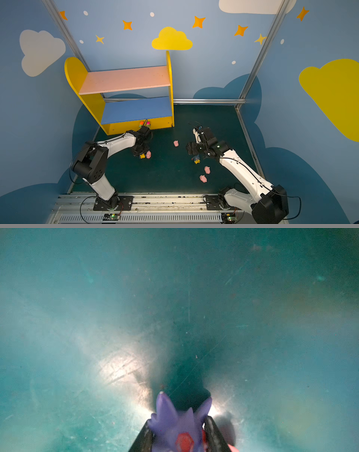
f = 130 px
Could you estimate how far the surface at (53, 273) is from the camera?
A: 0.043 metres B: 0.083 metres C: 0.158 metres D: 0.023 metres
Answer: B: 0.083 metres
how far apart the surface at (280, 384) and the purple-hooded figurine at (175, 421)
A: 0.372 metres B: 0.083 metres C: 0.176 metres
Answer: B: 0.083 metres
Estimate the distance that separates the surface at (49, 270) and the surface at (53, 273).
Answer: 0.003 metres
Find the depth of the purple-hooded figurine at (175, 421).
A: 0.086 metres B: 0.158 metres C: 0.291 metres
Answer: A: 0.086 metres
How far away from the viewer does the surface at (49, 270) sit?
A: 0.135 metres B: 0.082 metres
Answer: B: 0.082 metres
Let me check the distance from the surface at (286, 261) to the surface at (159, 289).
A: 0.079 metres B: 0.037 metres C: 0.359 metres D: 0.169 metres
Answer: A: 0.079 metres
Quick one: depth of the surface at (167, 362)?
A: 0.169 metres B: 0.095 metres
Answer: B: 0.095 metres
